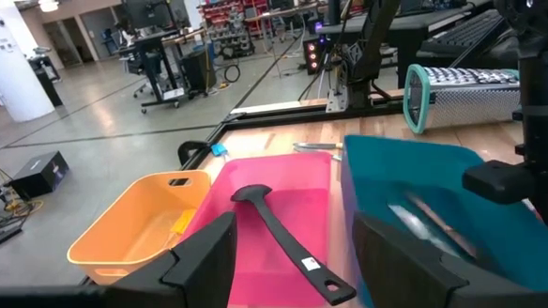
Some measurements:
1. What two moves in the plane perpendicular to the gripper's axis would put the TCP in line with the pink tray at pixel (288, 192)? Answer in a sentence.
The sideways and vertical offset from the gripper's axis to the pink tray at pixel (288, 192) is 2.3 centimeters right and 15.5 centimeters down.
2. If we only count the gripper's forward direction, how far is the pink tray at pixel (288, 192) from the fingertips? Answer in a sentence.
The forward distance from the fingertips along the gripper's axis to the pink tray at pixel (288, 192) is 38.3 centimeters.
